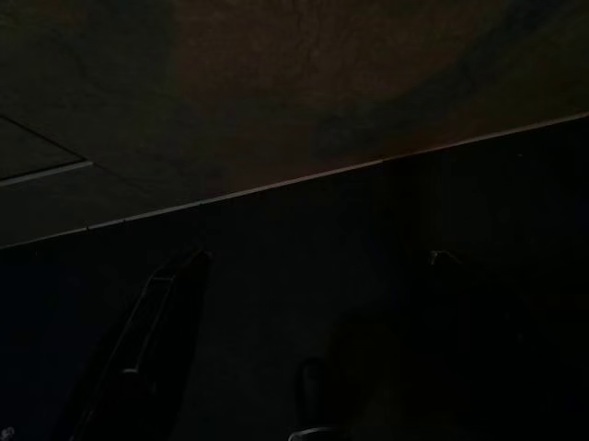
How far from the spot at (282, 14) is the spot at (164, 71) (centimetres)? About 9.8 cm
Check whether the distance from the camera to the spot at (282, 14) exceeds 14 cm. Yes
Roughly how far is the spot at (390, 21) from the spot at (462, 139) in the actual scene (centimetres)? About 40.7 cm
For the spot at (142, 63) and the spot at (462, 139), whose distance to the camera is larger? The spot at (462, 139)
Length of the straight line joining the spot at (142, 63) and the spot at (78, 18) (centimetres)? About 5.2 cm
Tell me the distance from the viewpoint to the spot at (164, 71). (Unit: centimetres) About 27.9 cm
